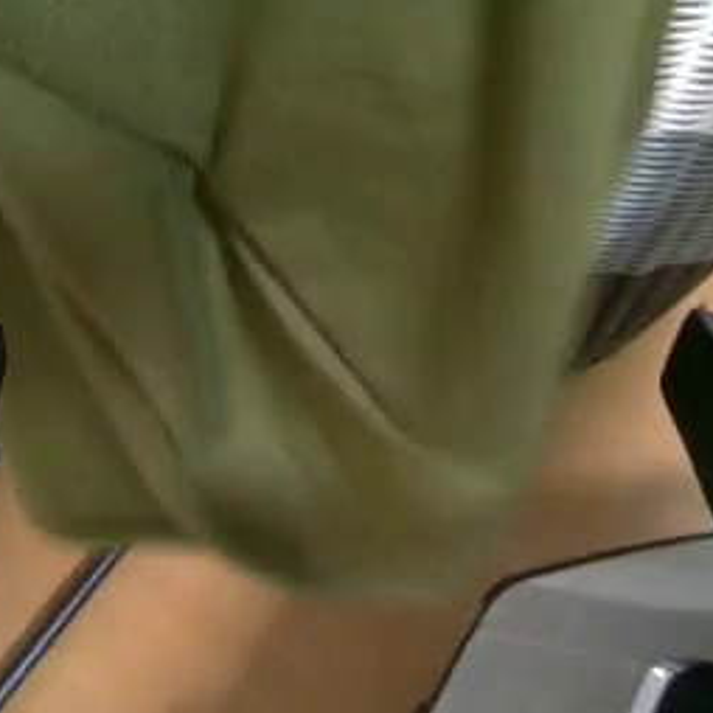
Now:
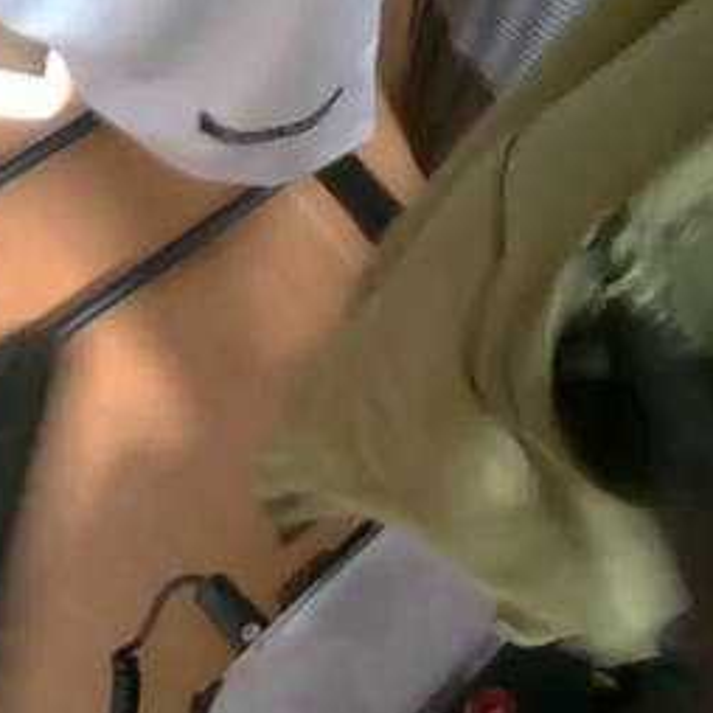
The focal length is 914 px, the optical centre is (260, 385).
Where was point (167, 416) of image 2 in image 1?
[204, 660]
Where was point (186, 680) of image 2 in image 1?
out of view
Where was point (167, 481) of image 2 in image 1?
out of view
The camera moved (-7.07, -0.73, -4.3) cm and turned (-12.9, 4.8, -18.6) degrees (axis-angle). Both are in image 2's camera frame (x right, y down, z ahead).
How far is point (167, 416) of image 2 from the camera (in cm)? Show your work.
Same point in image 1: (204, 660)
Lens distortion: small
Without the rotation = (204, 660) rotated by (12.9, -4.8, 18.6) degrees = (81, 409)
Shift in x = 81 - 167 = -86 px
Pixels from centre = 81 - 260 = -179 px
Depth = (focal length * move right - pixels from centre * move ahead) / shift = (914 * (-7.07) - (-179) * (-4.3)) / (-86) = (-6461.98 - 769.7) / (-86) = -7231.68 / (-86) = 84.1 cm
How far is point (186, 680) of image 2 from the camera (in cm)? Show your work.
Same point in image 1: out of view, so can't triangulate
Depth by eye ≈ 77.1 cm
